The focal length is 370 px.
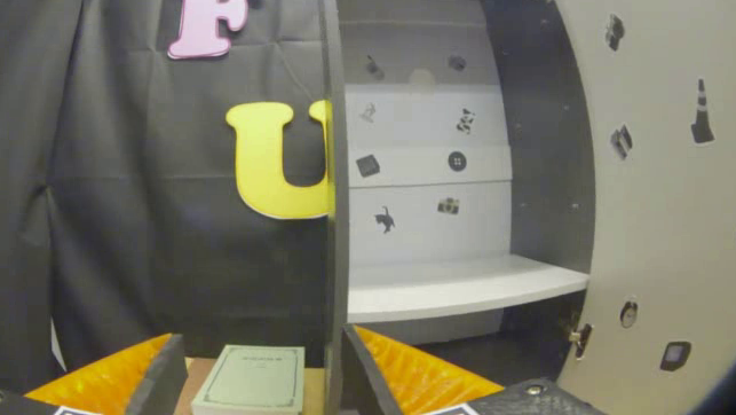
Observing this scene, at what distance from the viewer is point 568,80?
0.50 meters

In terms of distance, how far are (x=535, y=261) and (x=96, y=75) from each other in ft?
4.03

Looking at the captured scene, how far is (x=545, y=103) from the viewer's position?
58.8cm

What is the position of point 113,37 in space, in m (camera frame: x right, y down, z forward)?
(-0.747, -0.580, 0.793)

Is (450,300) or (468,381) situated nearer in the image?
(468,381)

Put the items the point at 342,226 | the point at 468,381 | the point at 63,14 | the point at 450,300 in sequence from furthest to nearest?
the point at 63,14 > the point at 450,300 > the point at 342,226 > the point at 468,381

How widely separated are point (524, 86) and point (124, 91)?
1016 mm

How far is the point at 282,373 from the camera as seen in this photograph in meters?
0.62

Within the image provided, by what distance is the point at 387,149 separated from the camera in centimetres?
73.4

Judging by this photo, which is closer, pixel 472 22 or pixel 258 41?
pixel 472 22

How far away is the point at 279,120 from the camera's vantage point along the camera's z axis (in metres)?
0.87

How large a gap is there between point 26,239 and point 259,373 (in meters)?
0.71

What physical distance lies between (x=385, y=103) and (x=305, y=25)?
1.443 ft

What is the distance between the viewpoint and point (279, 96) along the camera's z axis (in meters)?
0.89

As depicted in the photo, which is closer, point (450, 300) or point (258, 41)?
point (450, 300)

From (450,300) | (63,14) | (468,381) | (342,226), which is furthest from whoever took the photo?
(63,14)

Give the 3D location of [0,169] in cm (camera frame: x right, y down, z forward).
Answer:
(-87.2, -6.6, 54.7)

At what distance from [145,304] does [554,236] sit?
0.99m

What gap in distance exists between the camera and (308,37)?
0.92m

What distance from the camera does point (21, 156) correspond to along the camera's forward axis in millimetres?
621

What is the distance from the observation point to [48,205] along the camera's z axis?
74.0cm

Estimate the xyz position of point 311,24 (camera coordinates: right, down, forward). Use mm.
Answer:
(-135, -591, 922)

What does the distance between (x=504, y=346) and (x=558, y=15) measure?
67.8 cm
